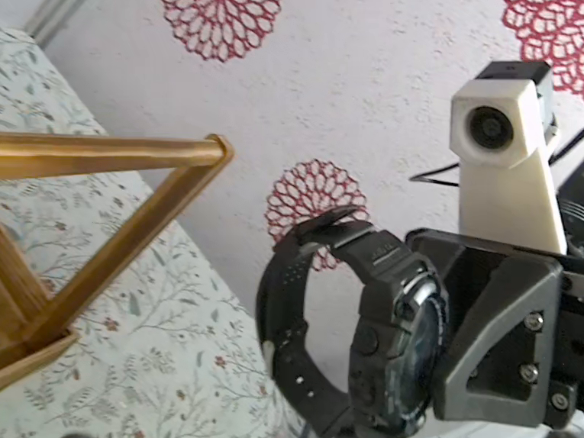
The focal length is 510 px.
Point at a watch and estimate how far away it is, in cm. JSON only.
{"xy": [367, 416], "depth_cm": 16.6}
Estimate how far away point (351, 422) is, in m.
0.195
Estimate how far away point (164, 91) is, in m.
0.878
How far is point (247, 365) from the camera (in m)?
0.681
